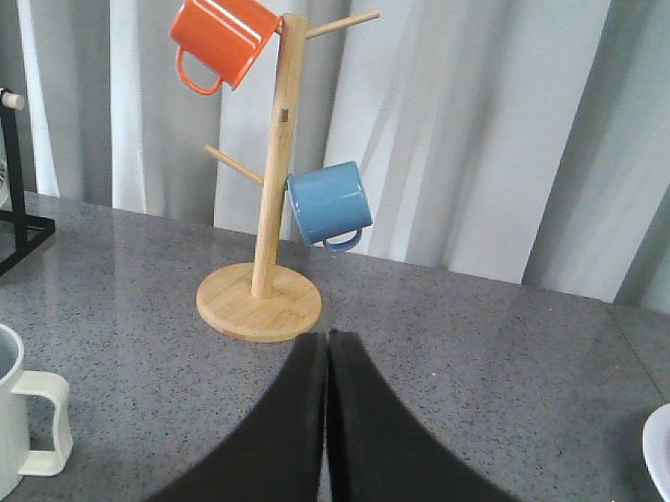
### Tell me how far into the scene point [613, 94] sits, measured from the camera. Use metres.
0.590 m

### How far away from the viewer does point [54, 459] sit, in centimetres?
36.0 cm

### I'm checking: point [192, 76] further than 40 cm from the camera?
yes

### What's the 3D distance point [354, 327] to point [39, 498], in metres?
0.310 m

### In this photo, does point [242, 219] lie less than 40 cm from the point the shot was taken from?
no

